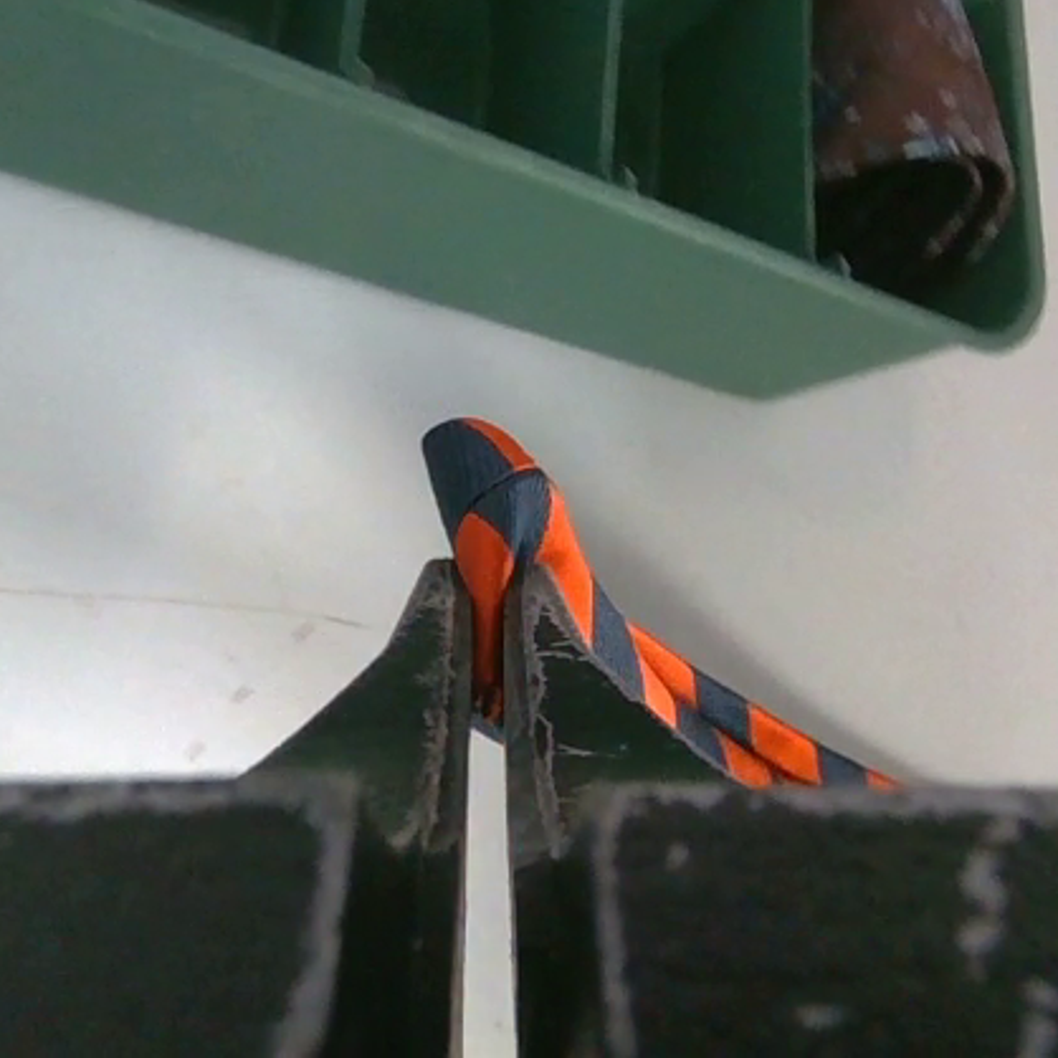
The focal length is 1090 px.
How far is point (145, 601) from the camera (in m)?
0.232
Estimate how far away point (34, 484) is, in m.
0.226
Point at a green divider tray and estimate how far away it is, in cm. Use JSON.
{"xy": [418, 59], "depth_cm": 30.1}
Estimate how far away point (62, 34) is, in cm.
18.1
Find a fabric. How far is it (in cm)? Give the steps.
Position in the image: (917, 183)
Opposite edges: (819, 114), (999, 110)
Size in pixels = sqrt((999 - 819)^2 + (114 - 110)^2) = 180 px
Actual size ≈ 4.3 cm
Depth = focal length * actual size / size in pixels = 1090 * 4.3 / 180 = 26.0 cm
